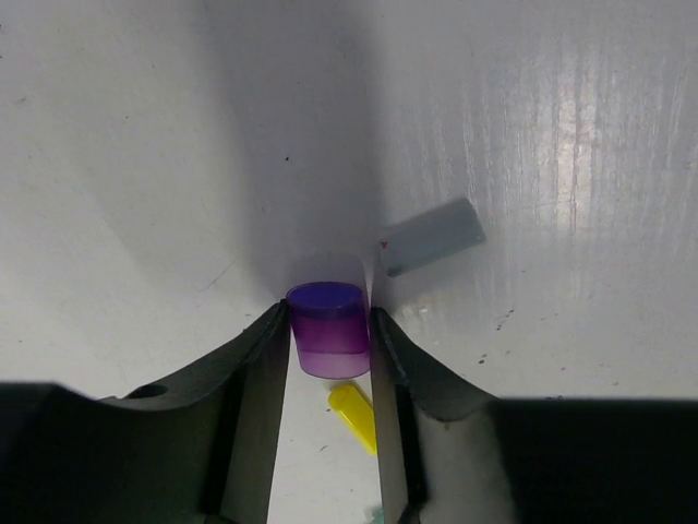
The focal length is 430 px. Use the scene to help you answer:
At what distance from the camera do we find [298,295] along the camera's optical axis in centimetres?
14.1

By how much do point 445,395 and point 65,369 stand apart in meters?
0.183

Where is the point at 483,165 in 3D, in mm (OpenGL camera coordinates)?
(38, 28, -118)

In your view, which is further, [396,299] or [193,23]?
[396,299]

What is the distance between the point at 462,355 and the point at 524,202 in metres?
0.061

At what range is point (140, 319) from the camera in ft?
0.544

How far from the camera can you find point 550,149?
0.113 m

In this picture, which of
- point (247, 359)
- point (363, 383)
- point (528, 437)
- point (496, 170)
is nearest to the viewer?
point (528, 437)

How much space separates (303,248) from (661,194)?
10.4cm

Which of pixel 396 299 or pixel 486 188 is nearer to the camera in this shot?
pixel 486 188

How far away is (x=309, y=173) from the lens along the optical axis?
0.125 metres

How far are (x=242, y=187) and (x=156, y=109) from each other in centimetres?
3.2

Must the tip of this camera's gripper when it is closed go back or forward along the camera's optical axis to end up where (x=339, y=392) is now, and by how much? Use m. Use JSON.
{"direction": "forward", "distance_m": 0.021}

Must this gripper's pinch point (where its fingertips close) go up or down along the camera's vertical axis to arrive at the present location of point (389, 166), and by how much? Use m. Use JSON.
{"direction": "up", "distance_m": 0.046}

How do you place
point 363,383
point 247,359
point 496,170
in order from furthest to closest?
point 363,383, point 496,170, point 247,359

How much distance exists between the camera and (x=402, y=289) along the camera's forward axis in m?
0.143

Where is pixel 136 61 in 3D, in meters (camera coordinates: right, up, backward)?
(-0.057, 0.055, -0.114)

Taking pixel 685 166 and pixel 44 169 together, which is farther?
pixel 44 169

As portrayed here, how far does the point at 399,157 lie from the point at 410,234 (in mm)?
24

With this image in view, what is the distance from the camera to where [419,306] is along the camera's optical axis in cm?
14.6

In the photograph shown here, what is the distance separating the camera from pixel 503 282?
137 mm

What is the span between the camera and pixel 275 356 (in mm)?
118

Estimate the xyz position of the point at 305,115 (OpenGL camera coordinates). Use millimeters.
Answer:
(-11, 41, -117)

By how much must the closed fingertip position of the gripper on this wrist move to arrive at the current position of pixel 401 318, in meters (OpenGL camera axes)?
(0.025, -0.001, 0.000)

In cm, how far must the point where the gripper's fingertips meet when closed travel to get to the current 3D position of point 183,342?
6.4

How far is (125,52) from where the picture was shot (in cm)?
11.4
